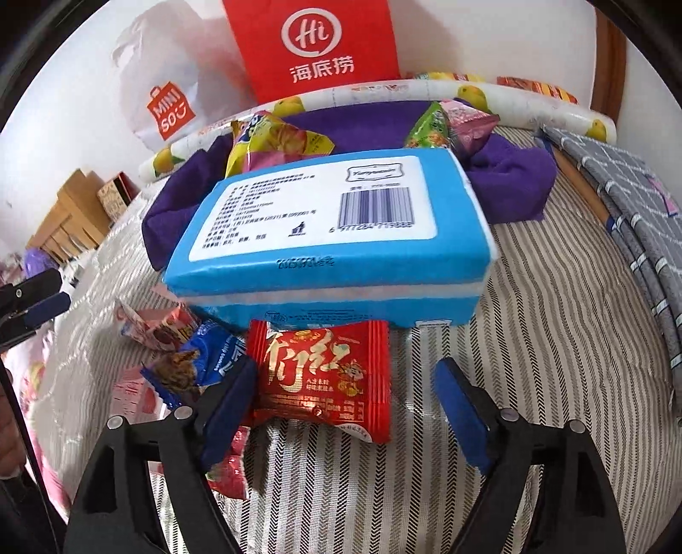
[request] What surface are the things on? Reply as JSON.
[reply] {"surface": "striped fabric"}
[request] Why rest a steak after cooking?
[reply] To keep it juicy
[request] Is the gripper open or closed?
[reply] It's open
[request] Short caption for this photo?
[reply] Gripper above snacks and a blue pack
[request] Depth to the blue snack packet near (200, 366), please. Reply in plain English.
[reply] I'd say 11.5 centimeters.
